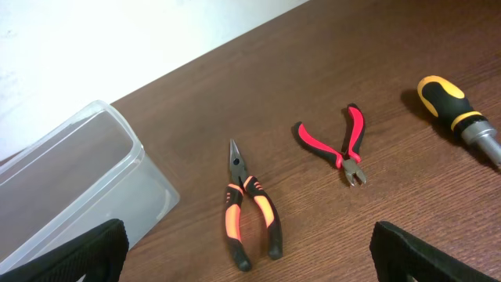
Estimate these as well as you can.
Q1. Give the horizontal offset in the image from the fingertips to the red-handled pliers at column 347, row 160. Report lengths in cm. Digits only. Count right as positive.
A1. 9.8

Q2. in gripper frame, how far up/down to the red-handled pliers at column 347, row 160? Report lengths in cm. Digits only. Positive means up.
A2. -5.3

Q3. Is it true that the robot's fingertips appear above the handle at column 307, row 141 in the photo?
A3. no

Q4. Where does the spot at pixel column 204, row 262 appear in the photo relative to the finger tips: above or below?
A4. below

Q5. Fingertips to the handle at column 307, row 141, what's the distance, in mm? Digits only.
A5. 206

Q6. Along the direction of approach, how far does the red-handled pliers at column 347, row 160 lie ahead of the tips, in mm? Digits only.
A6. 152

